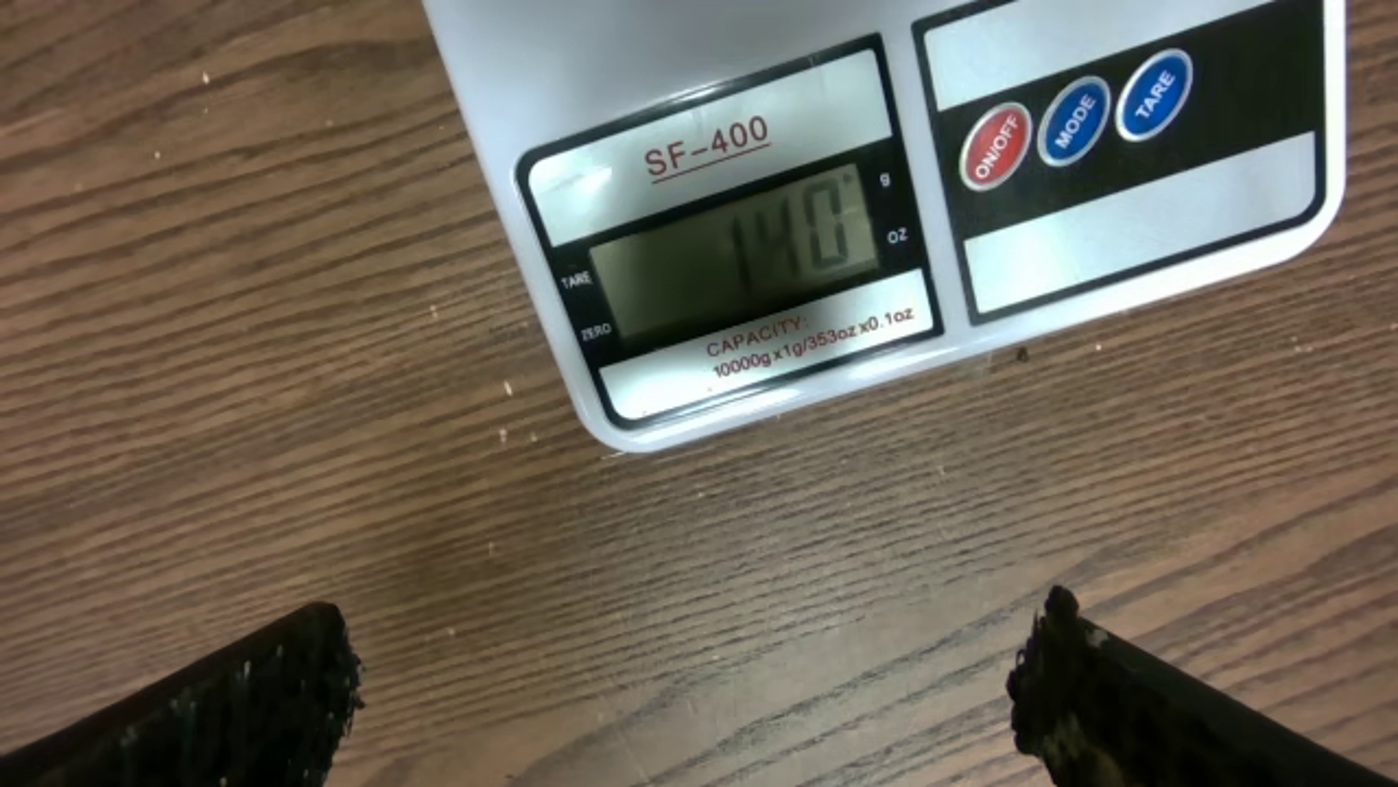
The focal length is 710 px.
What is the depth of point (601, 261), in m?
0.13
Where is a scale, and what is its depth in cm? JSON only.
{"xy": [833, 193], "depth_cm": 13.0}
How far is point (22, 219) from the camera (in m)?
0.15
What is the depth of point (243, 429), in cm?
16.0
